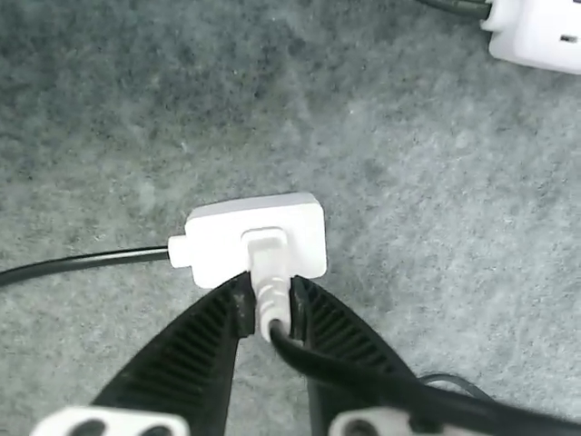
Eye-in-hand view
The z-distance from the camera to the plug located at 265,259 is 13.3 centimeters.
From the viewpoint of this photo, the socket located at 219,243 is 13.9 centimeters away.
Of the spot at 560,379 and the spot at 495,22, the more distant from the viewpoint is the spot at 560,379.
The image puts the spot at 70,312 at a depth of 16.1 centimeters.
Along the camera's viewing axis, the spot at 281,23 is 13.9 centimeters out.
